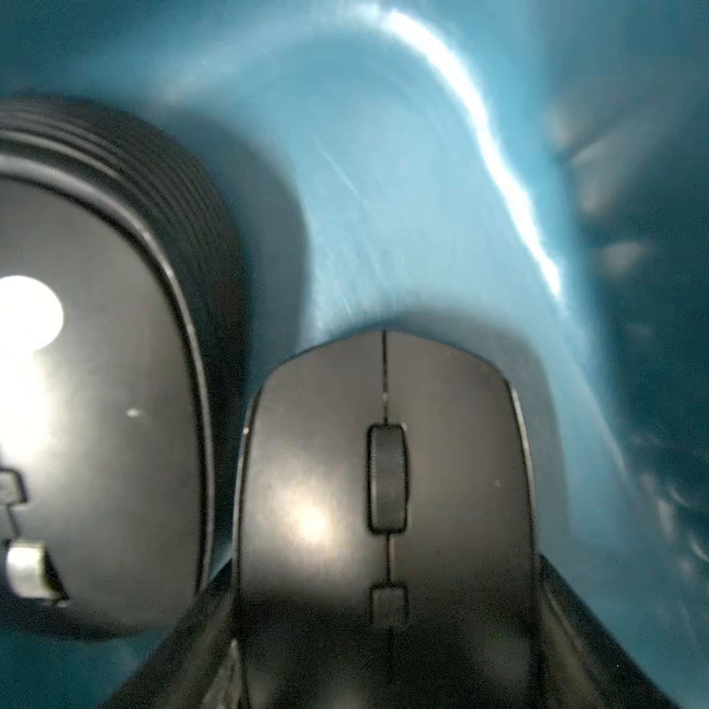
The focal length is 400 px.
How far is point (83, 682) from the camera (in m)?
0.103
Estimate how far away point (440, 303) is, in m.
0.090
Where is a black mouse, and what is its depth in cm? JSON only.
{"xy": [45, 291], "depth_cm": 6.8}
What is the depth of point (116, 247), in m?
0.067
